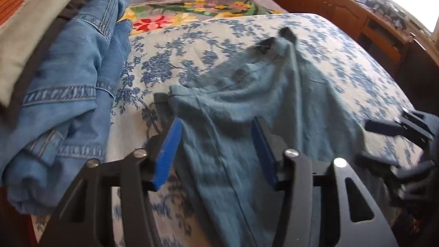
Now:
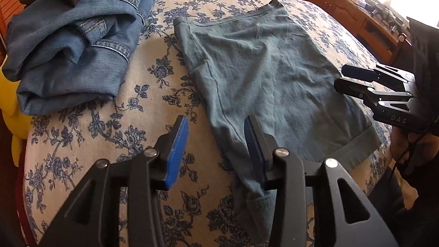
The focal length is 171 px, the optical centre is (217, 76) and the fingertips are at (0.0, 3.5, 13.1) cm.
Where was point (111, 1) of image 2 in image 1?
[51, 109]
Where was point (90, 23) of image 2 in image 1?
[39, 143]
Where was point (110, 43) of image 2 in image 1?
[74, 147]
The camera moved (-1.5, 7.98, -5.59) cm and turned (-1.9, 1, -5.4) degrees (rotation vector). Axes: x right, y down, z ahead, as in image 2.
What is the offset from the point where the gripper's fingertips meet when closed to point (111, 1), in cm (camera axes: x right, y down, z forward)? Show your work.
In image 1: (51, 109)
Lens distortion: too large to triangulate
Depth ~ 12.7 cm
Right of the camera ~ -10.1 cm
Down from the camera ~ -7.0 cm
Offset = (right, down, depth) - fingertips = (-10.1, -7.0, 12.7) - (0.0, 3.5, 13.1) = (-10.1, -10.5, -0.4) cm
Between the fingers? no
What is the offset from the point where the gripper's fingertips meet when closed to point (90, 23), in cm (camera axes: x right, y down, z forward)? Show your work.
In image 1: (39, 143)
Lens distortion: too large to triangulate
Depth ~ 11.5 cm
Right of the camera ~ -11.4 cm
Down from the camera ~ -4.6 cm
Offset = (right, down, depth) - fingertips = (-11.4, -4.6, 11.5) - (0.0, 3.5, 13.1) = (-11.4, -8.1, -1.6) cm
Between the fingers? no
